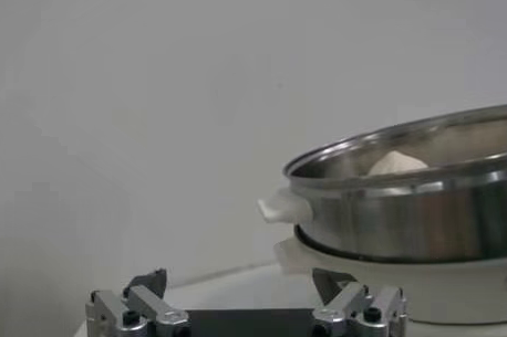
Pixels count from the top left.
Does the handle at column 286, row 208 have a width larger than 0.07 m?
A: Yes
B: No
B
